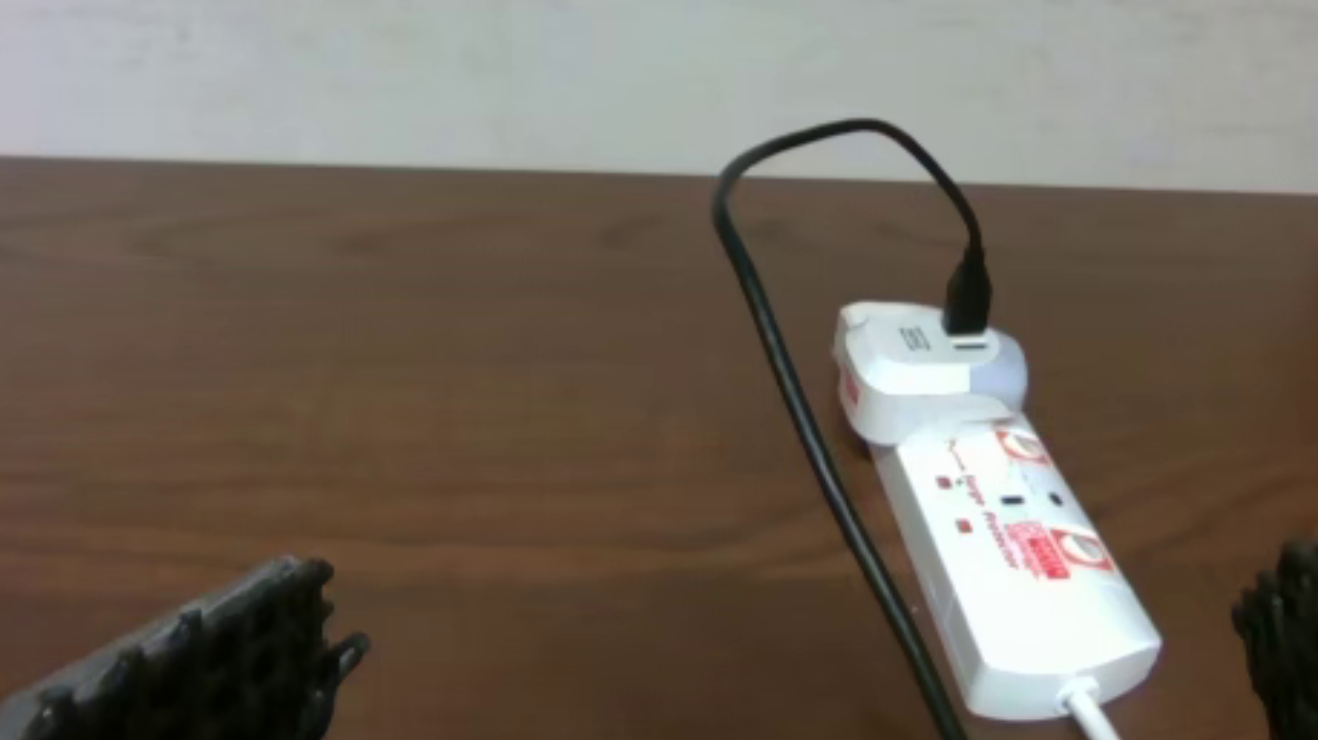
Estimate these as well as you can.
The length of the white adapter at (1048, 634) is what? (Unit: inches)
6.1 in
